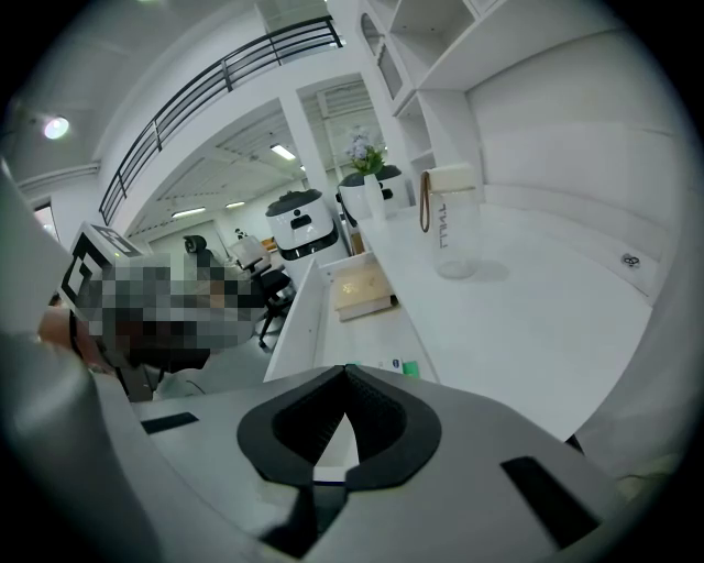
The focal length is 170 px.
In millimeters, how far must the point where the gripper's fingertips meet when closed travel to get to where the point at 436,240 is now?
209

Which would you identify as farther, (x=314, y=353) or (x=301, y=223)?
(x=301, y=223)

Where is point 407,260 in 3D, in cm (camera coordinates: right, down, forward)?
(12.1, -4.6, 33.7)

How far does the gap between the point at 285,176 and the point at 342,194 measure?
3.55 meters

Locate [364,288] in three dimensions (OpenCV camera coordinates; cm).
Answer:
(3.9, 1.9, 44.9)

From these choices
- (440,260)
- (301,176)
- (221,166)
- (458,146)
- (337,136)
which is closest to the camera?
(440,260)

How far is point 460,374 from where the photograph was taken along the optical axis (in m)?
0.12

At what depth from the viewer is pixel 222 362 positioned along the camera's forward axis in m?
1.30

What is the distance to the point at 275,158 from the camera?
330.8 cm

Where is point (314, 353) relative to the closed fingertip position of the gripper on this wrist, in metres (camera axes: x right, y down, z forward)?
(-0.075, 0.110, 0.249)

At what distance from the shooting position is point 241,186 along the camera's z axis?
360.7 centimetres

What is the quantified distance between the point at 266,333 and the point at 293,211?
1.17m

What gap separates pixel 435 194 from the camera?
0.616ft

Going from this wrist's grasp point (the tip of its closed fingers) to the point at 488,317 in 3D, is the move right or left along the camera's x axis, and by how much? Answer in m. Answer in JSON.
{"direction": "right", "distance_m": 0.169}

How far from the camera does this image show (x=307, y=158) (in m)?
1.62

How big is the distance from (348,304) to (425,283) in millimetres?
210

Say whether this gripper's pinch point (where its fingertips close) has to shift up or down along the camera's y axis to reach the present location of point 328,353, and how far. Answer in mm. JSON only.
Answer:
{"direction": "down", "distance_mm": 107}

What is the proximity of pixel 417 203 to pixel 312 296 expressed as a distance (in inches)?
32.08

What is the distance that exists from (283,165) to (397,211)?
4.31 metres

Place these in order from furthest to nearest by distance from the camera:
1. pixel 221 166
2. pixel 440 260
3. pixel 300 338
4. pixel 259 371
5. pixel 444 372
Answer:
pixel 221 166 > pixel 259 371 > pixel 300 338 > pixel 440 260 > pixel 444 372

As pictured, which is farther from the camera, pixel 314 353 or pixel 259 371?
pixel 259 371

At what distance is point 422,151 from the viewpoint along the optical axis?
71.4 cm

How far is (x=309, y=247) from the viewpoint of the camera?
133.4 centimetres

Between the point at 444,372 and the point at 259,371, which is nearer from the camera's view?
the point at 444,372

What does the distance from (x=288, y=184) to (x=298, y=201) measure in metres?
3.53

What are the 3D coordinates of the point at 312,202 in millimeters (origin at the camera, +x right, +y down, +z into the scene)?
(-295, -626, 1229)

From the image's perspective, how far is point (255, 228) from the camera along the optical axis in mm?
4071
